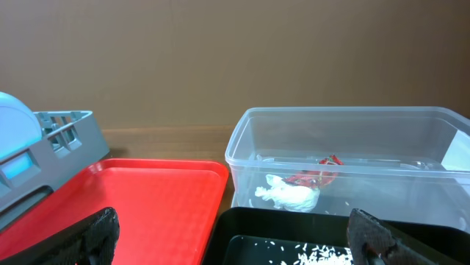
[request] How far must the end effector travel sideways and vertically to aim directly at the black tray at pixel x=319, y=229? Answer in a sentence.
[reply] That's 4.0 inches right and 6.0 inches down.
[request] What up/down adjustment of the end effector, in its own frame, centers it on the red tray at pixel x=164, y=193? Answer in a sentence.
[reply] It's 7.5 inches down in the gripper's frame.
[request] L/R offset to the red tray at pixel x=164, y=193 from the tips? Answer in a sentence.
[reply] That's 4.6 inches left.
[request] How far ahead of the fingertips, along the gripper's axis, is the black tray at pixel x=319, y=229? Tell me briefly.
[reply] About 5.4 inches, forward only.
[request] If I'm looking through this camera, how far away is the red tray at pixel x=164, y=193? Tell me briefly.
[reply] 15.8 inches from the camera.
